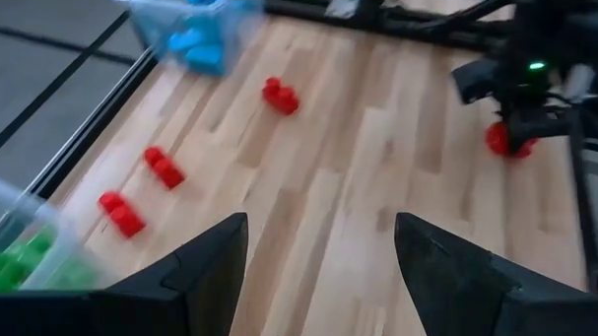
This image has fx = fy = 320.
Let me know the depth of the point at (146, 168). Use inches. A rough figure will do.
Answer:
19 in
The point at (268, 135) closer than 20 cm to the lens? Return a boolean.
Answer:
False
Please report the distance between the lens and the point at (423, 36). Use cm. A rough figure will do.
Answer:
63 cm
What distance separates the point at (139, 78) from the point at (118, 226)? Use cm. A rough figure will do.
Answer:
30 cm
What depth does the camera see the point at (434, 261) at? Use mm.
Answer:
81 mm
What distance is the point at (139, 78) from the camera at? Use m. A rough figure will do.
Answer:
0.58 m
